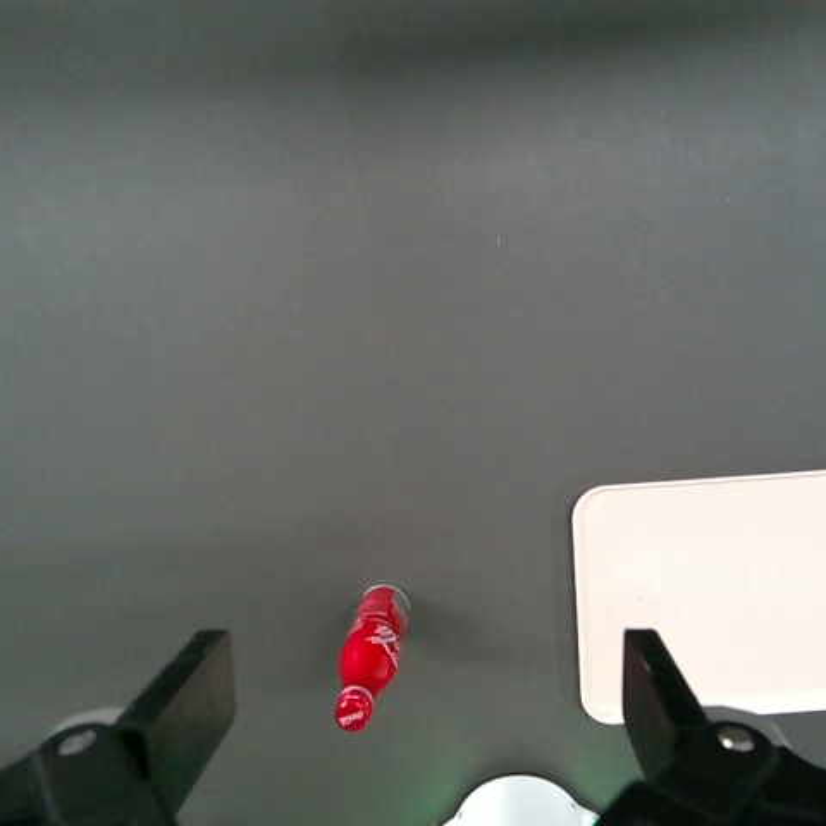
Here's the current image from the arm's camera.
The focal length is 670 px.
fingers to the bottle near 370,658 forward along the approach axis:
15 inches.
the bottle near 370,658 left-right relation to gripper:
Left.
